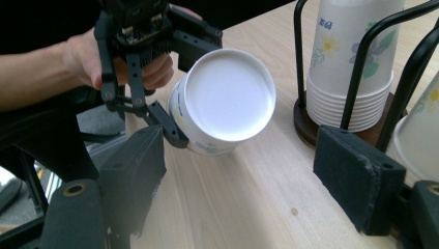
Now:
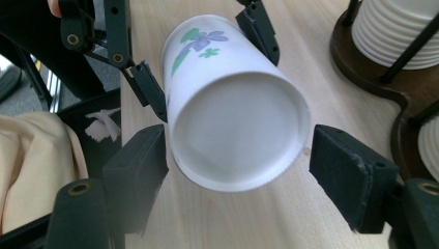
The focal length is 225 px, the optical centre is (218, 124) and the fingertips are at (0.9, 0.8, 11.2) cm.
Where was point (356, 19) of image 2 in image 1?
[306, 102]
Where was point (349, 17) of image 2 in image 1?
[302, 101]
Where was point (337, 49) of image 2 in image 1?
[299, 124]
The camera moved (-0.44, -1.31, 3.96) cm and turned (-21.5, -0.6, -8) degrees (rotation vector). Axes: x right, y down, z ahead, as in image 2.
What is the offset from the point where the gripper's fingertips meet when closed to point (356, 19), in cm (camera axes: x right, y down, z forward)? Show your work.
Match in image 1: (306, 102)
Lens distortion: small
Corrected for the turn = (306, 102) rotated by (21.5, 0.6, 8) degrees = (327, 24)
Parallax in x = 327 - 356 = -29 px
Pixels from centre = 327 - 218 = 109 px
Depth = (focal length * move right - pixels from centre * move ahead) / parallax = (225 * (-0.44) - 109 * 3.96) / (-29) = (-99 - 431.64) / (-29) = -530.64 / (-29) = 18.3 cm
Right of the camera ~ 11.4 cm
Down from the camera ~ -8.7 cm
Offset = (right, down, depth) - fingertips = (11.4, -8.7, 18.3) - (0.9, 0.8, 11.2) = (10.5, -9.5, 7.1) cm
Would the fingertips close on that exact spot? no
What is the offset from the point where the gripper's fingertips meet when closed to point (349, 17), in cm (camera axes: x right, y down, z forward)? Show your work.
Match in image 1: (302, 101)
Lens distortion: small
Corrected for the turn = (302, 101) rotated by (21.5, 0.6, 8) degrees = (323, 22)
Parallax in x = 323 - 349 = -26 px
Pixels from centre = 323 - 218 = 105 px
Depth = (focal length * move right - pixels from centre * move ahead) / parallax = (225 * (-0.44) - 105 * 3.96) / (-26) = (-99 - 415.8) / (-26) = -514.8 / (-26) = 19.8 cm
Right of the camera ~ 11.6 cm
Down from the camera ~ -9.6 cm
Offset = (right, down, depth) - fingertips = (11.6, -9.6, 19.8) - (0.9, 0.8, 11.2) = (10.7, -10.4, 8.6) cm
Would the fingertips close on that exact spot? no
